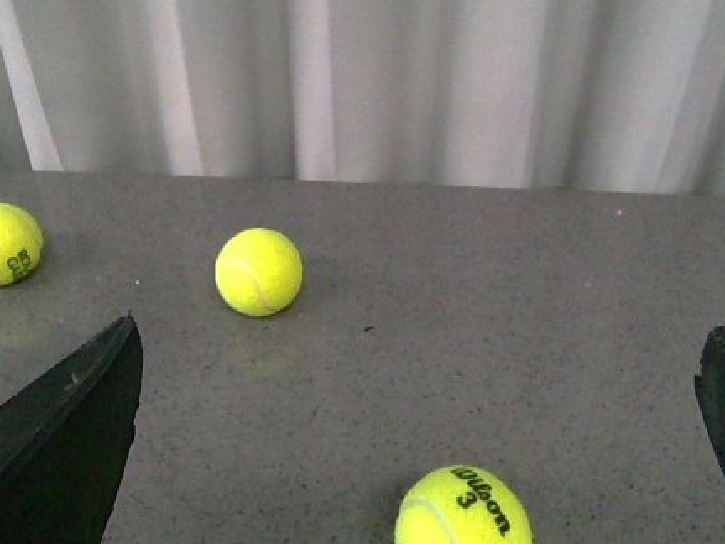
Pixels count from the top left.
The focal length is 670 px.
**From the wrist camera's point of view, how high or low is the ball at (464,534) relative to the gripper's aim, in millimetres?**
Down 218 millimetres.

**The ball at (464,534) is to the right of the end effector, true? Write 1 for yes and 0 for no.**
1

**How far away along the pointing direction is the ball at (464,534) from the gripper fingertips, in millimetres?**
Approximately 108 millimetres.

